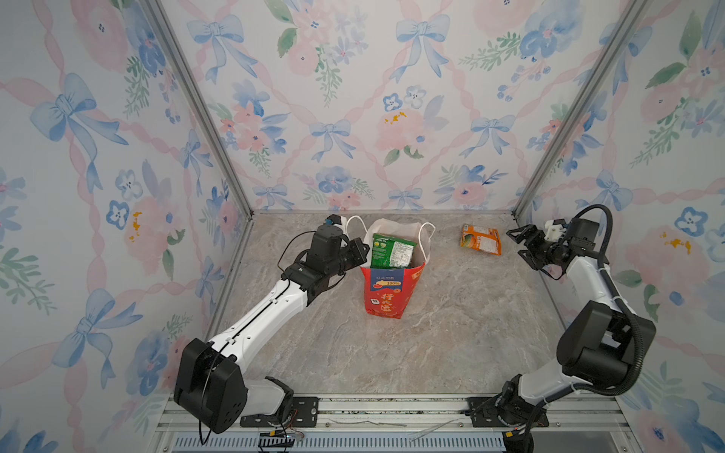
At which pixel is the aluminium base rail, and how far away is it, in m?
(348, 423), 0.740 m
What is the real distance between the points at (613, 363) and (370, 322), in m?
0.603
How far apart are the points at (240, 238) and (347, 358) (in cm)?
69.6
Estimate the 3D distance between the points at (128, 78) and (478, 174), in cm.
110.7
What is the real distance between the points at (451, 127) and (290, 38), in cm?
56.7
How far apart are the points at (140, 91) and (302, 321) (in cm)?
74.4
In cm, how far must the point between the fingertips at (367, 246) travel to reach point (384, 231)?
10.5
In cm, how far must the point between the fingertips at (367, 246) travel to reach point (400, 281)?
13.2
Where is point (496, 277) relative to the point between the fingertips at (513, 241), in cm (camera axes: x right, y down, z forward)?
1.0, 13.0, 14.2
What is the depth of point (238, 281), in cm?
102.8
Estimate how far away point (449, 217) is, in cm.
121.8
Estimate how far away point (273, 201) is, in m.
1.234
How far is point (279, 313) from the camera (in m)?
0.503
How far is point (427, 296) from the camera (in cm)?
97.8
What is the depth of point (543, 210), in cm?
111.6
